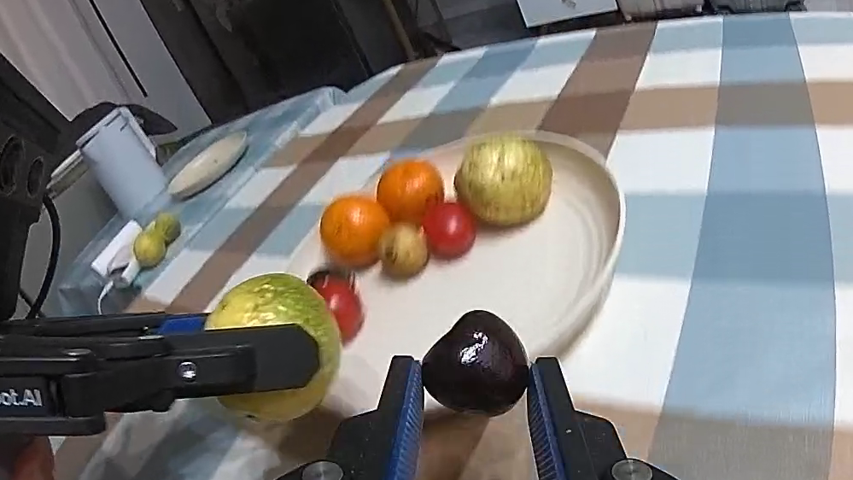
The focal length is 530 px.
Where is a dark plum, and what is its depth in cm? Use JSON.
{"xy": [476, 363], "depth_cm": 11.7}
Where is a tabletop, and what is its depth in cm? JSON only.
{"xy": [832, 340], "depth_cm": 16.7}
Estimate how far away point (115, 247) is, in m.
0.790
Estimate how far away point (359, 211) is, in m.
0.297
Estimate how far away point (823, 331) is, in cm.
17.1
